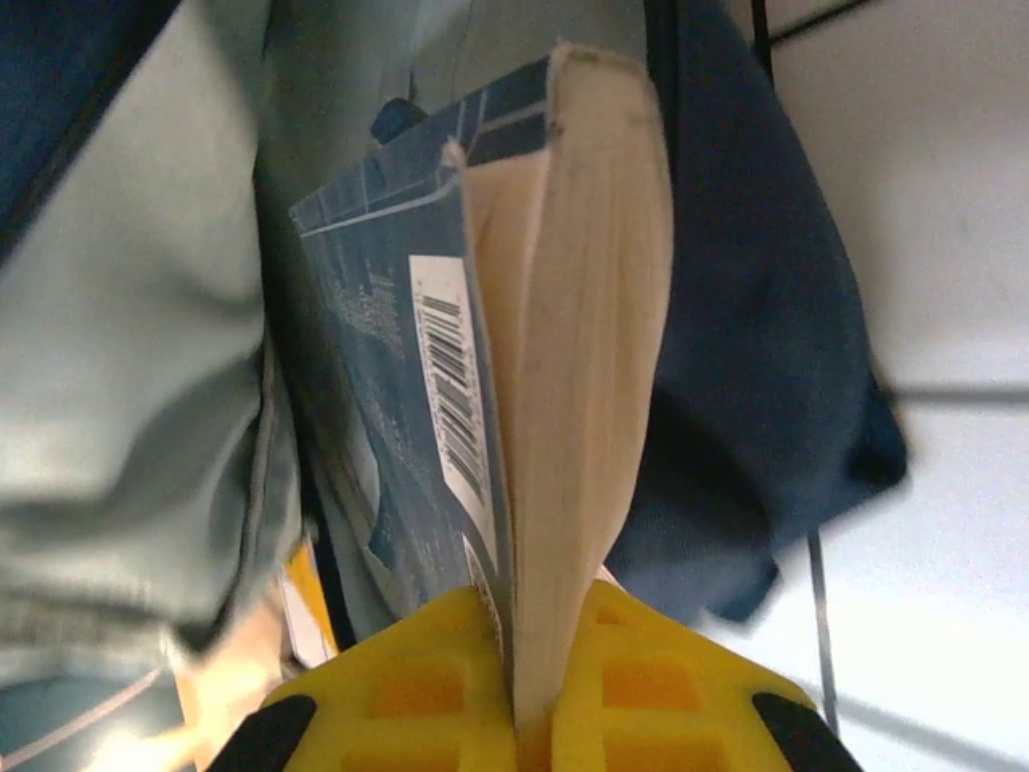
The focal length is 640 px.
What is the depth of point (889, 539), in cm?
17.6
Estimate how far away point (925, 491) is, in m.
0.167
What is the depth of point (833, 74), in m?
0.164
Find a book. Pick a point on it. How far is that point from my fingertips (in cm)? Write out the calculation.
Where the fingertips would meet: pixel (528, 627), depth ≈ 9.3 cm
Book: pixel (487, 266), depth ≈ 5.7 cm
Ahead = object depth - fingertip depth = 5.7 - 9.3 = -3.6 cm
Right of the fingertips ≈ -0.4 cm
Down from the fingertips ≈ -4.6 cm
Total distance = √(ahead² + right² + down²) = √((-3.6)² + (-0.4)² + (-4.6)²) = 5.9 cm
